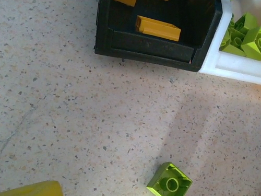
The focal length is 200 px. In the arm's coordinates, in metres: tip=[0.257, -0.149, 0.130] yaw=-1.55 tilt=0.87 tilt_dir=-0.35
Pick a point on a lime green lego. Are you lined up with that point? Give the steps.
Lime green lego: at (169, 184)
Where the gripper would land, going straight down: (114, 187)
Error right in the picture: about 0.051 m
Error up in the picture: about 0.003 m
Picture right, in the arm's axes = (cos(yaw), sin(yaw)) = (cos(-1.55), sin(-1.55)) = (0.021, -1.000)
Picture up, in the arm's axes = (-sin(yaw), cos(yaw)) = (1.000, 0.021)
Move = error right * picture right + error up * picture up = 0.051 * (0.021, -1.000) + 0.003 * (1.000, 0.021) = (0.004, -0.051) m
Target = tip + move = (0.257, -0.149) + (0.004, -0.051) = (0.261, -0.200) m
Distance to move = sqrt(0.004^2 + (-0.051)^2) = 0.051 m
Lined up (within 0.02 m)? 0.051 >= 0.02, so no
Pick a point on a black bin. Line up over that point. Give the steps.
Black bin: at (148, 51)
Where the gripper would land, going straight down: (114, 187)
Error right in the picture: about 0.020 m
Error up in the picture: about 0.137 m
Picture right, in the arm's axes = (cos(yaw), sin(yaw)) = (cos(-1.55), sin(-1.55)) = (0.021, -1.000)
Picture up, in the arm's axes = (-sin(yaw), cos(yaw)) = (1.000, 0.021)
Move = error right * picture right + error up * picture up = 0.020 * (0.021, -1.000) + 0.137 * (1.000, 0.021) = (0.137, -0.017) m
Target = tip + move = (0.257, -0.149) + (0.137, -0.017) = (0.394, -0.166) m
Distance to move = sqrt(0.137^2 + (-0.017)^2) = 0.138 m
Lined up before the move (within 0.02 m)? 0.138 >= 0.02, so no
